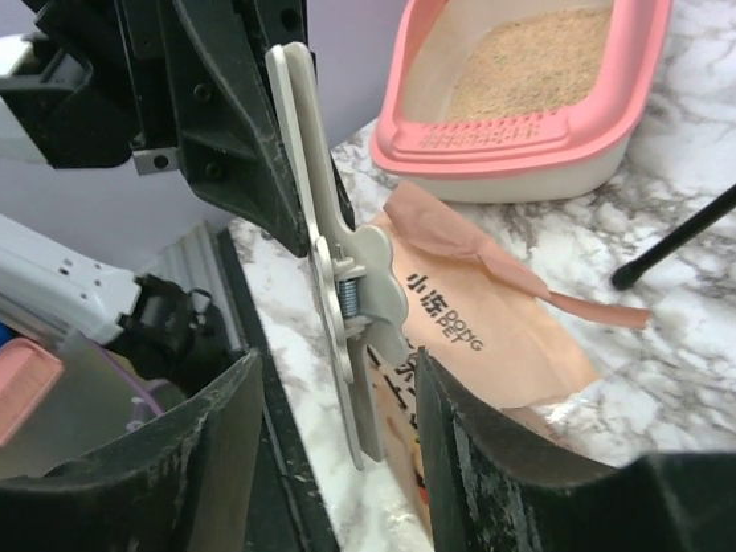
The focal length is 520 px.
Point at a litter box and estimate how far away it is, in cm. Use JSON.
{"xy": [528, 150], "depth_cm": 46.3}
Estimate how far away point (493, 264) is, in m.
0.30
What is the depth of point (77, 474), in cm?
7.0
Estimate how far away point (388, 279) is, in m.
0.15
